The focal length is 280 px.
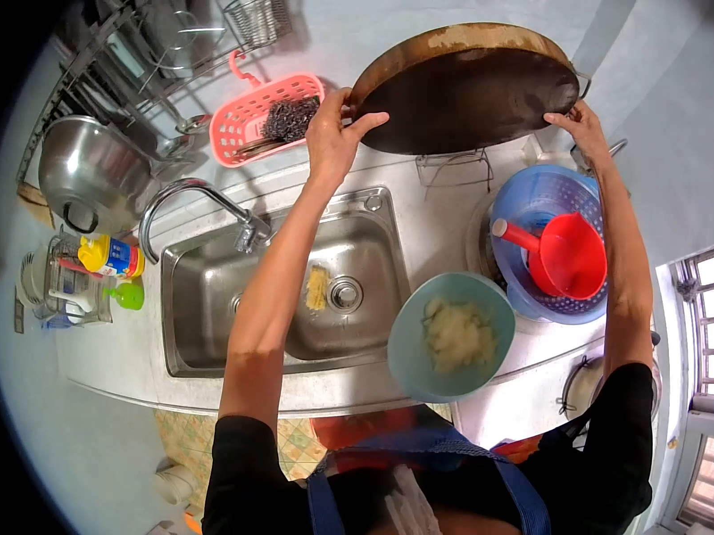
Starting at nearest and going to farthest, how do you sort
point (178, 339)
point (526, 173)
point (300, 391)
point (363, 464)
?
point (363, 464), point (526, 173), point (300, 391), point (178, 339)

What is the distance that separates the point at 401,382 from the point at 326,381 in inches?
7.25

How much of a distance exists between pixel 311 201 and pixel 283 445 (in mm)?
1573

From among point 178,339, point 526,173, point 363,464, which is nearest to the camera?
point 363,464

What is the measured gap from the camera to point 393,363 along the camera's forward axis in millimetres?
468

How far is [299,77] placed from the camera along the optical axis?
341 mm

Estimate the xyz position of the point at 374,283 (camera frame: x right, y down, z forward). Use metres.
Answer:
(0.051, 0.047, 0.792)

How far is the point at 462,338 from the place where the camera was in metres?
0.50

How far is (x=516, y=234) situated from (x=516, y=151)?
0.34 meters

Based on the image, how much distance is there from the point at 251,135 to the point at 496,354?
0.63 metres

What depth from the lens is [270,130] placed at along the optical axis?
39.1 centimetres

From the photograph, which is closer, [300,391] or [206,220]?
[300,391]

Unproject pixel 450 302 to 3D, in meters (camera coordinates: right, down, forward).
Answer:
(0.185, 0.071, 0.523)

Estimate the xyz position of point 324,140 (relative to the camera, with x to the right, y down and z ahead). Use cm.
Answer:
(-4.0, -13.8, 27.7)

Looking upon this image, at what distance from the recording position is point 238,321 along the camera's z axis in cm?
27.7

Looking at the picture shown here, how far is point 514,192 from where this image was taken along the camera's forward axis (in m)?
0.48

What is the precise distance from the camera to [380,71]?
0.22 m

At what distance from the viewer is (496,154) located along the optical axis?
62.1 centimetres

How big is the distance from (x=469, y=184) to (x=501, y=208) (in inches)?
5.06

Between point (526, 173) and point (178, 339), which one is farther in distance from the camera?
point (178, 339)

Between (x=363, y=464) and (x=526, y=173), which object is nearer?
(x=363, y=464)

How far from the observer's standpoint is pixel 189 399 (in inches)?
24.76

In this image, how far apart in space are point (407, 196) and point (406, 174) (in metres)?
0.06
